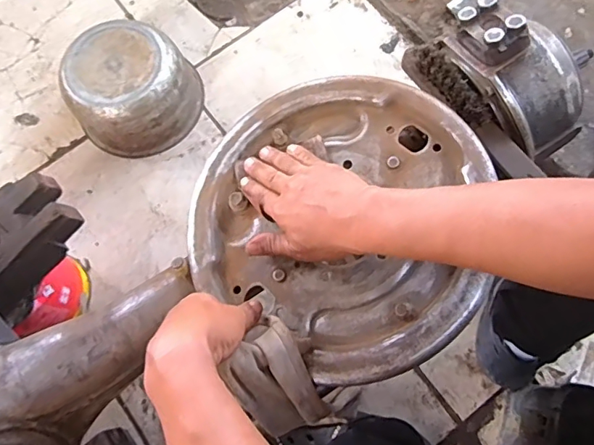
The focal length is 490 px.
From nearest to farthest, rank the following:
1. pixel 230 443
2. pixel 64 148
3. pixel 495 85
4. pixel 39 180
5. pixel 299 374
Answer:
1. pixel 230 443
2. pixel 299 374
3. pixel 495 85
4. pixel 39 180
5. pixel 64 148

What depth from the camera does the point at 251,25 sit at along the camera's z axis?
3.265ft

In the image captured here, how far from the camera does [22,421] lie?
470mm

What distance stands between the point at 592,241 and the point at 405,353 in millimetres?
188

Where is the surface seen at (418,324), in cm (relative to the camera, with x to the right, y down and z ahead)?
(10.7, 8.9, 41.9)

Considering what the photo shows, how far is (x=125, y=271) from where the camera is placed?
0.866 meters

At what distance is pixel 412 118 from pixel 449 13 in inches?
22.96

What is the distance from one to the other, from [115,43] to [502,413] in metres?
0.871

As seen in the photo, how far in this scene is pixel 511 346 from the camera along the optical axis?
68.2cm

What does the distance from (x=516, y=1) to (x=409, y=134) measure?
608 millimetres

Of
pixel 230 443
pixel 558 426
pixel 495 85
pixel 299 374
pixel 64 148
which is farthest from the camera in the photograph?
pixel 64 148

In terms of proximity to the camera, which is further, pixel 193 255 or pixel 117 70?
pixel 117 70

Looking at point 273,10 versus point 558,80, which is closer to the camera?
point 558,80

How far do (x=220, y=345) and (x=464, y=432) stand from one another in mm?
518

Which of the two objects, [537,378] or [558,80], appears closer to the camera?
[558,80]

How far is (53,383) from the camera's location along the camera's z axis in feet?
1.553

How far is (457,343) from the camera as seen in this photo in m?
0.766

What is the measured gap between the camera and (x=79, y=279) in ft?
2.740

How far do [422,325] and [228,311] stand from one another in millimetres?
166

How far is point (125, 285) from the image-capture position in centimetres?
86.3

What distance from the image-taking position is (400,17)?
955 millimetres

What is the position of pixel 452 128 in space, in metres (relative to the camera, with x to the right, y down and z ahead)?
(0.151, -0.091, 0.462)

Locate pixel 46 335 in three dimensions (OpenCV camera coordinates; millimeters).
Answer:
(-240, 109, 492)
